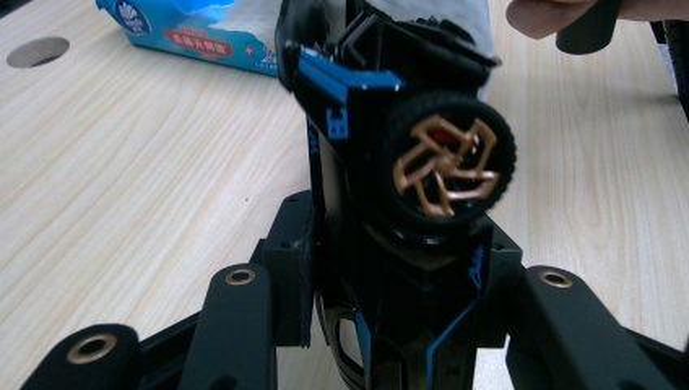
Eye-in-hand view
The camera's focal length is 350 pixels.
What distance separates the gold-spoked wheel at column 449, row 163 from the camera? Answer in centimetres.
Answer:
6.2cm
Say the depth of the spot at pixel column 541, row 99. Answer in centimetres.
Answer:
25.7cm
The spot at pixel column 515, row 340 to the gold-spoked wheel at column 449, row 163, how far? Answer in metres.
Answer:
0.039m
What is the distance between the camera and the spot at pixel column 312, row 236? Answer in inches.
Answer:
3.3in
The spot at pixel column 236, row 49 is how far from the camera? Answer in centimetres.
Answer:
26.4cm
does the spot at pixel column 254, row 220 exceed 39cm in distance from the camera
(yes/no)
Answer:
no
